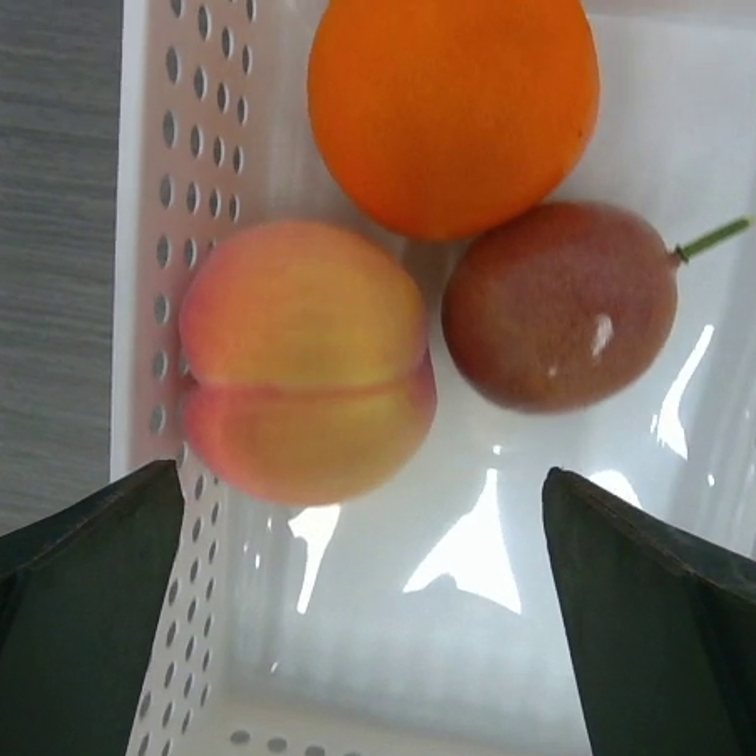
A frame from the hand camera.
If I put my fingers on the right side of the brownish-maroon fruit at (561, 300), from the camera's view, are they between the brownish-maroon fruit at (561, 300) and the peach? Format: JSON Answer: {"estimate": "no"}
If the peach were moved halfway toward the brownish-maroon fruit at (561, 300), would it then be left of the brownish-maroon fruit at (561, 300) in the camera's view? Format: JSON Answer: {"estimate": "yes"}
